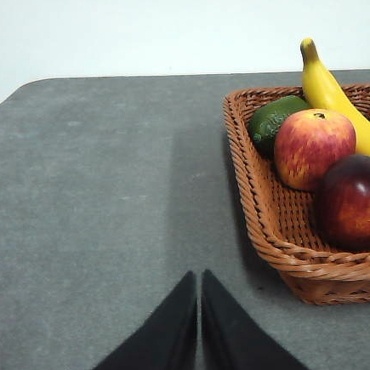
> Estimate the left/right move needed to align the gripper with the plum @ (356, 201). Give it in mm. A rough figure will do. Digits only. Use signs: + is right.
+105
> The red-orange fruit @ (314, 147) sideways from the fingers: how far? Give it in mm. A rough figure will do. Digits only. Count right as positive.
+94
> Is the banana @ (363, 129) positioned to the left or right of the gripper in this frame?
right
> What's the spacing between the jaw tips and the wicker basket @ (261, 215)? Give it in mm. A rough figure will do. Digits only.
126
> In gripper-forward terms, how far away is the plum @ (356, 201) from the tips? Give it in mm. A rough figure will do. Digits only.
138
